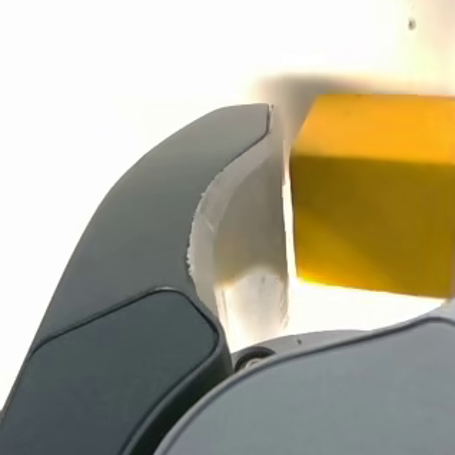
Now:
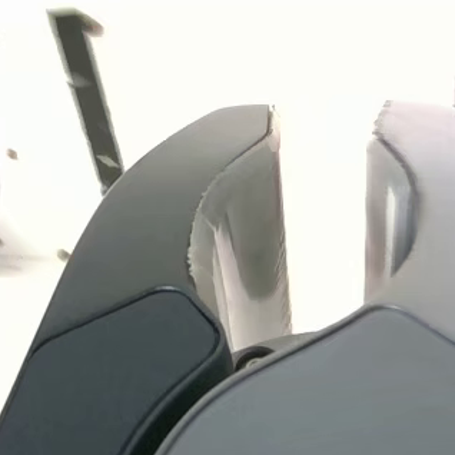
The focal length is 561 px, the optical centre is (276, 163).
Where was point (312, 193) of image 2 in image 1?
out of view
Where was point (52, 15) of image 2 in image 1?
hidden
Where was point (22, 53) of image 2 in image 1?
hidden
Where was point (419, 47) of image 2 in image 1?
out of view
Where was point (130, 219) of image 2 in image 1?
on the gripper
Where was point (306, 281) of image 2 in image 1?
out of view
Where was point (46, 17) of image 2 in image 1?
hidden
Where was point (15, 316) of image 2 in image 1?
out of view
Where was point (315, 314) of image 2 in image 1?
out of view
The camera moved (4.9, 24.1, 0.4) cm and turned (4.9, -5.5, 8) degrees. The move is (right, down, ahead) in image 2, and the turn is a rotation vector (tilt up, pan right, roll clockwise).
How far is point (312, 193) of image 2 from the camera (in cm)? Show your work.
Match in image 1: out of view, so can't triangulate
Depth ≈ 28.1 cm
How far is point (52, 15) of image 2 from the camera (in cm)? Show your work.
Match in image 1: hidden, so can't triangulate
Depth ≈ 27.6 cm
